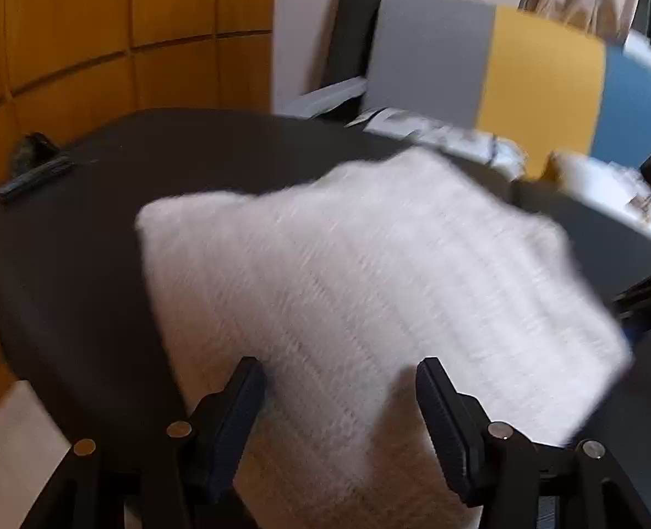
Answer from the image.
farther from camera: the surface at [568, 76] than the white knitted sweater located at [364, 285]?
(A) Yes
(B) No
(A)
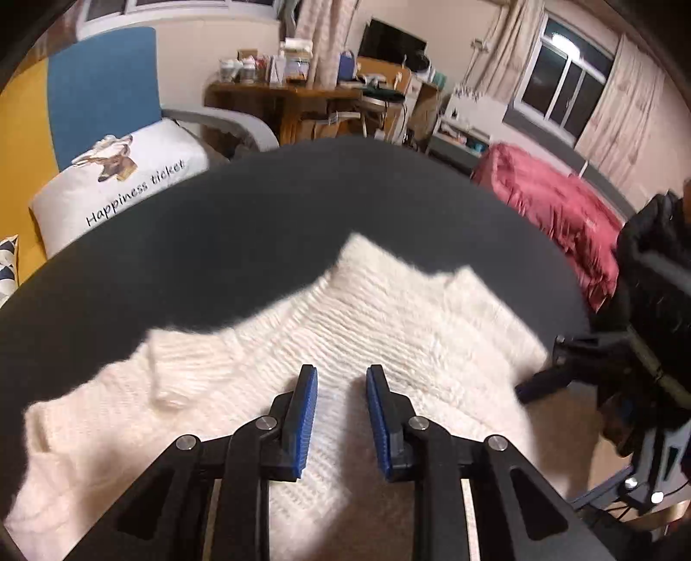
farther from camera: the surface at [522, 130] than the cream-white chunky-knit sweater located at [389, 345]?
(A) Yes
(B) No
(A)
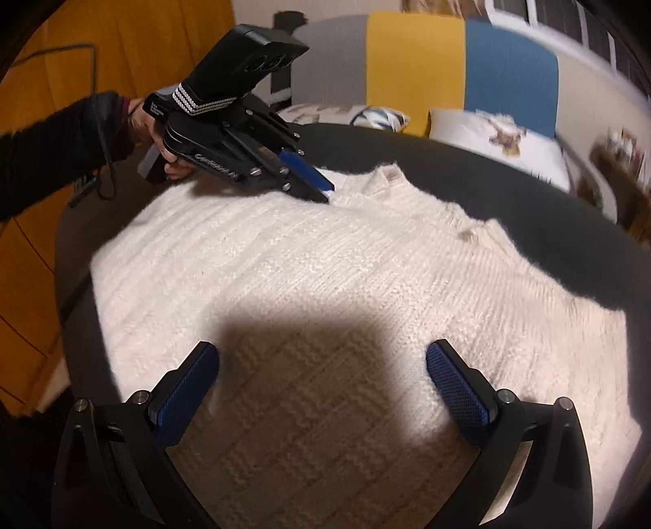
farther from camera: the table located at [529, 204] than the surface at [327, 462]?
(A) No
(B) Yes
(B)
